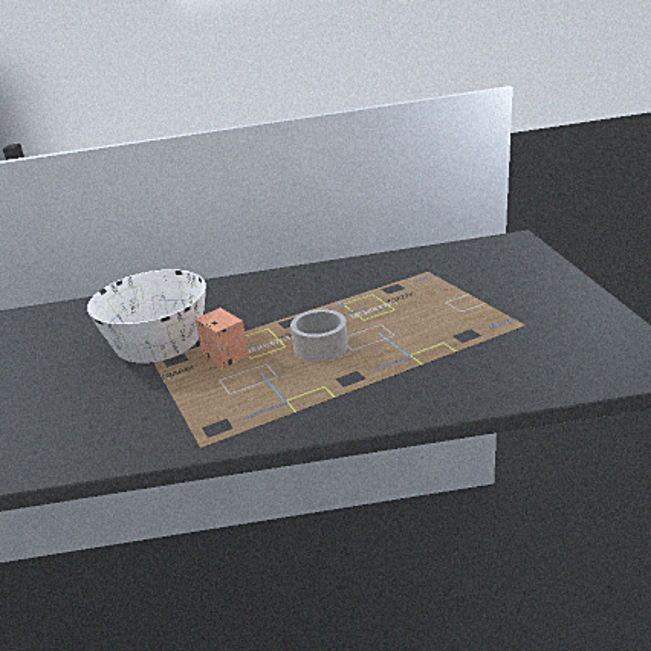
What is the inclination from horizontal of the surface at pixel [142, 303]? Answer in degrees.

73°

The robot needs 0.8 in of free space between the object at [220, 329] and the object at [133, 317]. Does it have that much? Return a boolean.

False

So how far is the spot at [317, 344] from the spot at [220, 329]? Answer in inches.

6.3 in

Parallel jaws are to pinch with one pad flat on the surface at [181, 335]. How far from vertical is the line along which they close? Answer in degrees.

72°

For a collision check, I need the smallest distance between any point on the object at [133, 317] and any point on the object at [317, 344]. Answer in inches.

6.5 in

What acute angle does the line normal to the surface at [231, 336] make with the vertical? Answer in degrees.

89°

